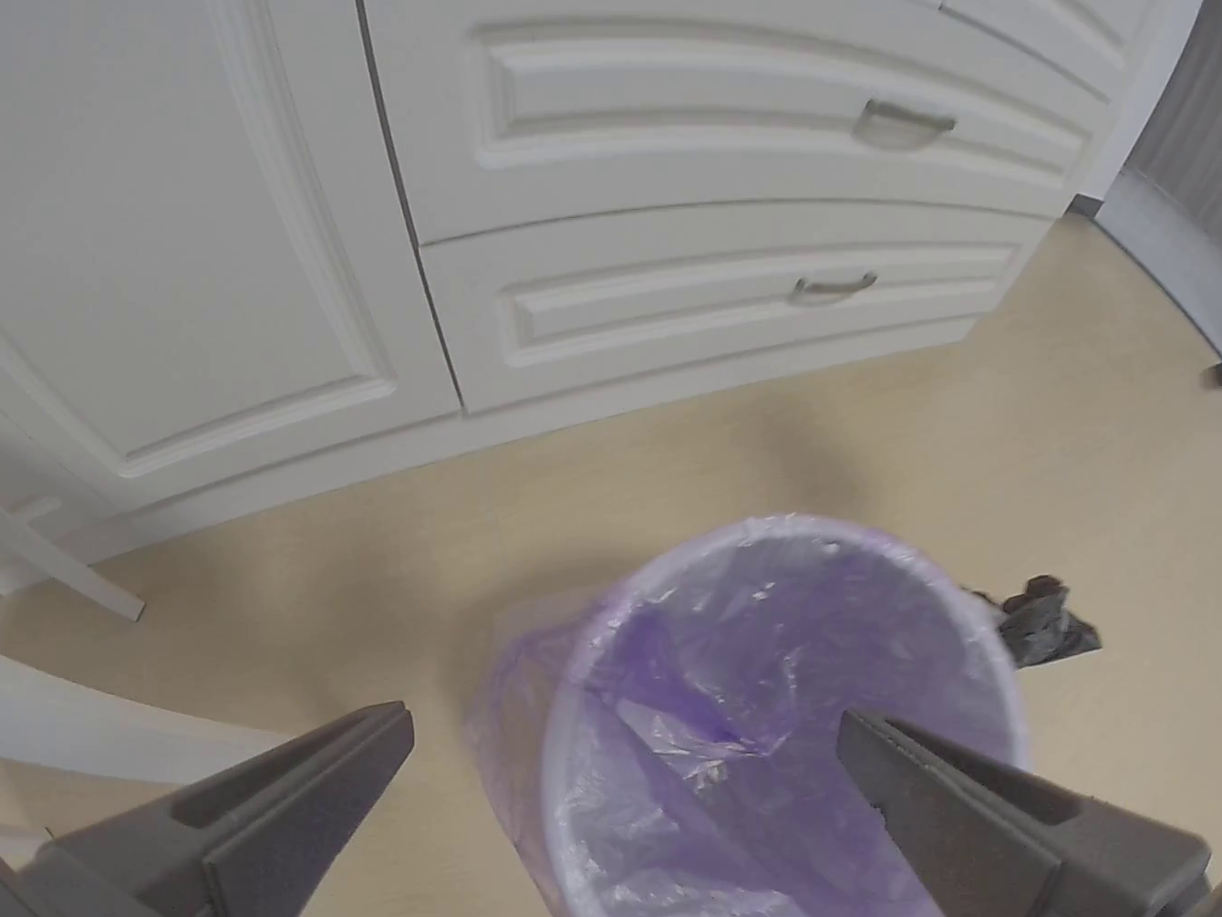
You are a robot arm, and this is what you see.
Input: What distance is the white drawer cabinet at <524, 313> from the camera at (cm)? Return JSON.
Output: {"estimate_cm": 37.4}
